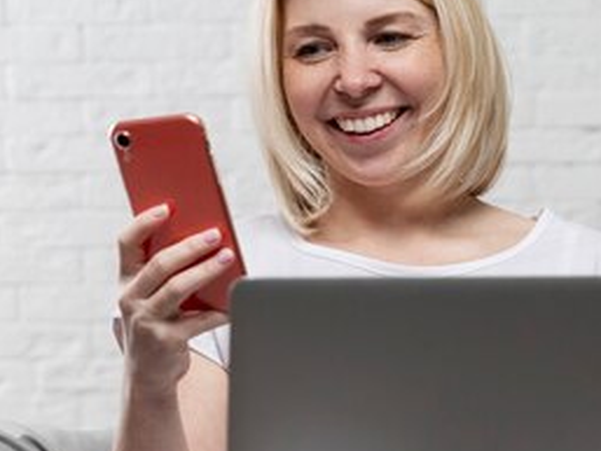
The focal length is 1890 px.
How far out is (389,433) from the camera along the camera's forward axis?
1.37 meters

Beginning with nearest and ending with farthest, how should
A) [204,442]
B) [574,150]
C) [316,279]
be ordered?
[316,279]
[204,442]
[574,150]

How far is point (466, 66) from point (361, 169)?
0.15 meters

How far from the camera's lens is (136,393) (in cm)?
160

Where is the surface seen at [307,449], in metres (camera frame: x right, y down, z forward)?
(0.01, 0.16, 1.36)

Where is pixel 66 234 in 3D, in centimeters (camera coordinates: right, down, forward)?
(-44, 2, 354)

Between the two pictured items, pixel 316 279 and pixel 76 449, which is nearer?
pixel 316 279

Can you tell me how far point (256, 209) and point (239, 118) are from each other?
174 mm

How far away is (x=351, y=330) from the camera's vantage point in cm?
134

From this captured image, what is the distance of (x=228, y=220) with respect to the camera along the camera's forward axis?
151cm

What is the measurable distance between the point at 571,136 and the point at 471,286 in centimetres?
225

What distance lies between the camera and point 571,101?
11.7ft

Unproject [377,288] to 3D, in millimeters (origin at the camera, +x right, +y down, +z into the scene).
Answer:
(54, 45, 1338)

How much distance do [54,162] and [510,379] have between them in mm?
2276

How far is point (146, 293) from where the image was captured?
152 centimetres

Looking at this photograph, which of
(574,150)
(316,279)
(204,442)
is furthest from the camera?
(574,150)

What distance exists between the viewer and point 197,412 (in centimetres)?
181

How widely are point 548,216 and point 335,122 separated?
252mm

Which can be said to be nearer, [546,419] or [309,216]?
[546,419]

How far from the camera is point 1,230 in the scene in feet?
11.6

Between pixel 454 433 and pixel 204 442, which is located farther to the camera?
pixel 204 442

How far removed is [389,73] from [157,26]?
5.44 feet

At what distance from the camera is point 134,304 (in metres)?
1.53
